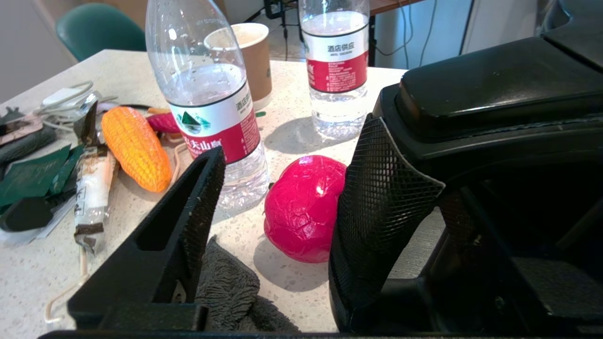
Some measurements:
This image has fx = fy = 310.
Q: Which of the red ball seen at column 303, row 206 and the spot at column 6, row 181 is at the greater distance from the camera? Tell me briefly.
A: The spot at column 6, row 181.
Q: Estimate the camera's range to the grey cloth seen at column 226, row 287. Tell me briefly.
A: Looks like 21.4 centimetres.
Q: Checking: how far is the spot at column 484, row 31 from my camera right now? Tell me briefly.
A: Maybe 137.5 centimetres.
